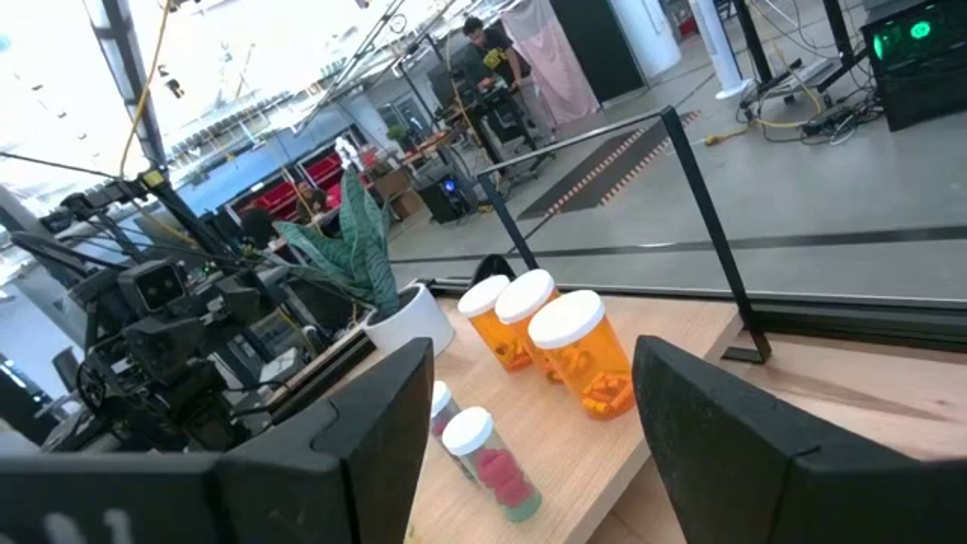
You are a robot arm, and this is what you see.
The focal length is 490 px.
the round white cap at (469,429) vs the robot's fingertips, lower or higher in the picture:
lower
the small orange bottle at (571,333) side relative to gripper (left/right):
right
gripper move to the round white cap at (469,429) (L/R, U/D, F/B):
0.8 inches to the left / 4.2 inches down / 4.3 inches forward
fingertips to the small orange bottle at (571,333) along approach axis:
5.7 inches
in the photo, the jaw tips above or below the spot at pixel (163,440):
above
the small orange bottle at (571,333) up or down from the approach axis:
down
